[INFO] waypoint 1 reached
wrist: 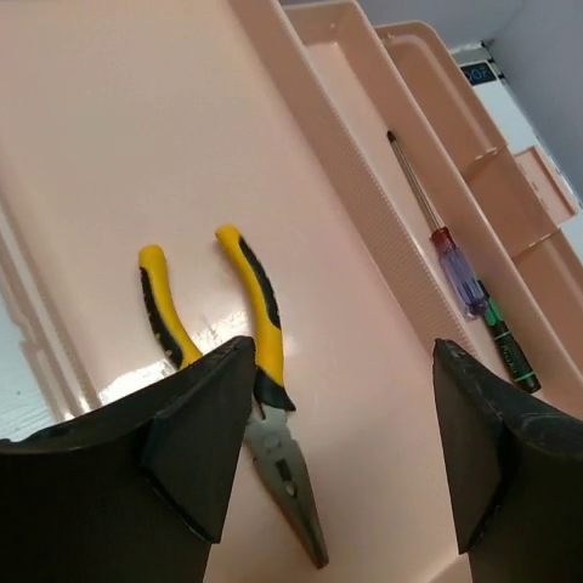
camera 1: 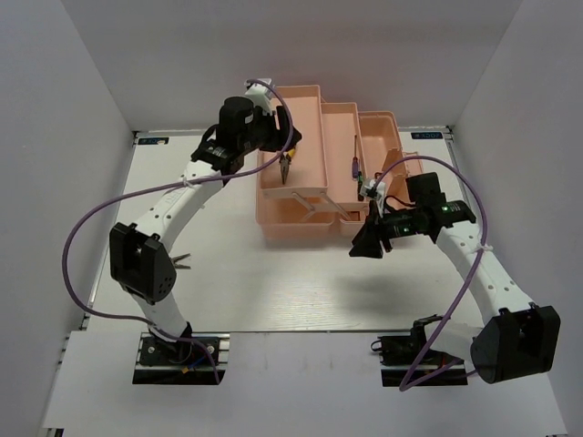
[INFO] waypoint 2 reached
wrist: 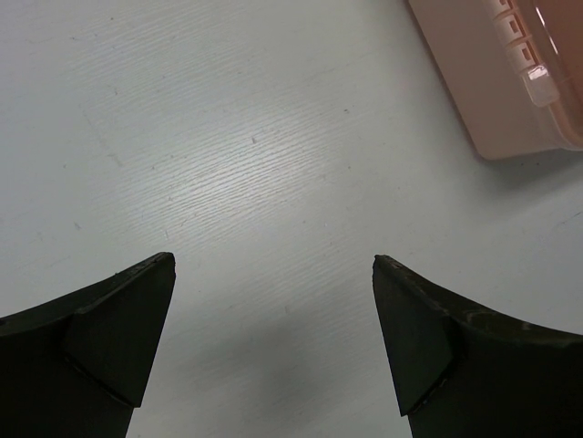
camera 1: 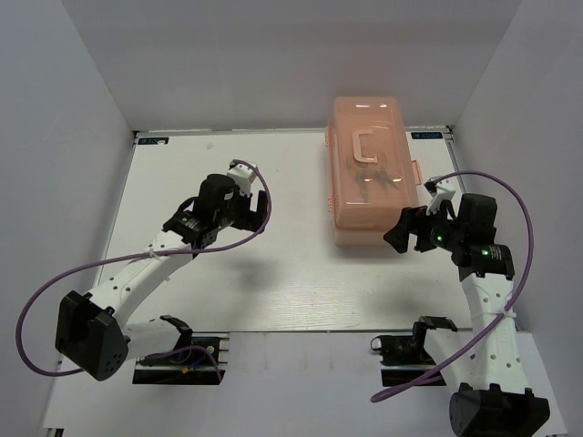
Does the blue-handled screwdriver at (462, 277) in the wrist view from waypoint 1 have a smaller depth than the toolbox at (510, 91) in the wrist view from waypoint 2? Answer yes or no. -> no
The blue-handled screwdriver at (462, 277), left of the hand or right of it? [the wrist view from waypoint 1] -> right
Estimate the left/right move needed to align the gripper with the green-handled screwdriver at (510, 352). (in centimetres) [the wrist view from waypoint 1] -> right by 12.2 cm
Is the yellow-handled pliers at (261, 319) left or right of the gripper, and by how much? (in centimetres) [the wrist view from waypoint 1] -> left by 4.2 cm
